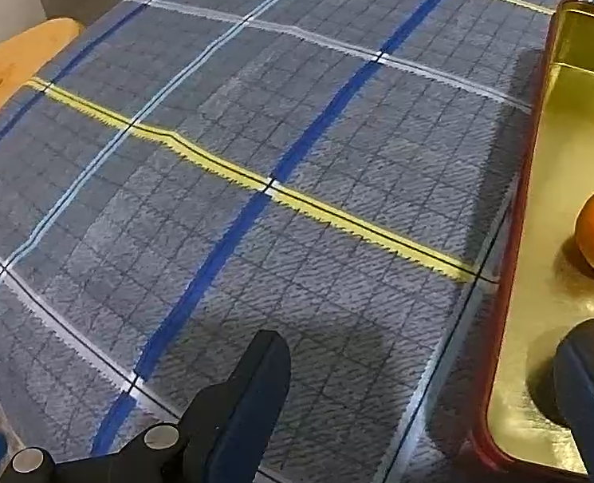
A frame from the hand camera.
Query: Tell me the distance between the camera and the table @ <275, 117>.
Result: 10.0 in
Query: Need depth of the spot at <240, 6> from the camera.
Result: 12.8 in
Query: The spot at <270, 120> or the spot at <253, 318>: which one is nearer the camera?
Result: The spot at <253, 318>
Query: Judging from the image, how far is the spot at <240, 6> from the table @ <275, 117>?
Result: 5.0 in
Query: Can you tell me whether the spot at <459, 167> or the spot at <248, 8> is closer to the camera?
Result: The spot at <459, 167>
Query: Work out how far the spot at <8, 183> is from the camera's viewpoint.
Result: 10.4 in
